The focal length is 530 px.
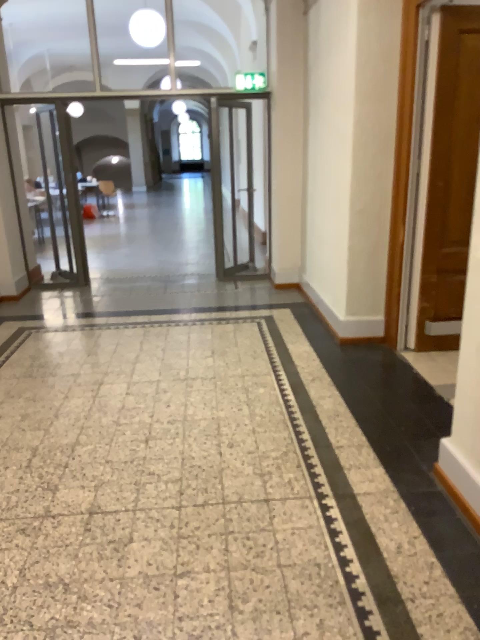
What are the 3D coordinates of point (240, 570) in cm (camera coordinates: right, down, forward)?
(0, 99, 202)

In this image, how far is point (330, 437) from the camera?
9.58 ft

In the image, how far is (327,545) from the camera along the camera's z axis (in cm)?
213

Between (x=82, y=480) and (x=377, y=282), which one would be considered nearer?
(x=82, y=480)

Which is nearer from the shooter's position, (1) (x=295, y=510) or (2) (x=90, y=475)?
(1) (x=295, y=510)

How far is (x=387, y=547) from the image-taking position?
2.10 m

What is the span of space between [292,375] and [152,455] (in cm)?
130

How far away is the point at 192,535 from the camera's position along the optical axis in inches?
86.8

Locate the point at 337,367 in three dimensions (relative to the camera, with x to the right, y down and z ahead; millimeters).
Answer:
(721, 399, 3842)

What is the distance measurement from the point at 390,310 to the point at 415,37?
6.29ft

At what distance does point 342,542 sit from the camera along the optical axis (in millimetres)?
2141

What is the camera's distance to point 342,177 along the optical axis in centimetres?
405

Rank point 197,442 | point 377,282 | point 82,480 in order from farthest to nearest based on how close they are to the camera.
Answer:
point 377,282
point 197,442
point 82,480

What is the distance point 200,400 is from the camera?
11.2ft

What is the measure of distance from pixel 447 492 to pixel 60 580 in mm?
1689

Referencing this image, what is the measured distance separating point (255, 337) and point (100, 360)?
1.29 m

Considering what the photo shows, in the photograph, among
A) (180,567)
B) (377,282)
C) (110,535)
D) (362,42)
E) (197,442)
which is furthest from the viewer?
(377,282)

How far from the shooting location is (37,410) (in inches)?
131

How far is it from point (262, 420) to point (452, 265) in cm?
194

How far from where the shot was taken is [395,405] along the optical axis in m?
3.25

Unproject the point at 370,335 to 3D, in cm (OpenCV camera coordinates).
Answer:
(106, 18, 426)

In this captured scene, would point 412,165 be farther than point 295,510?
Yes

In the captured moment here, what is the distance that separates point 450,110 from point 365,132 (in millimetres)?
584
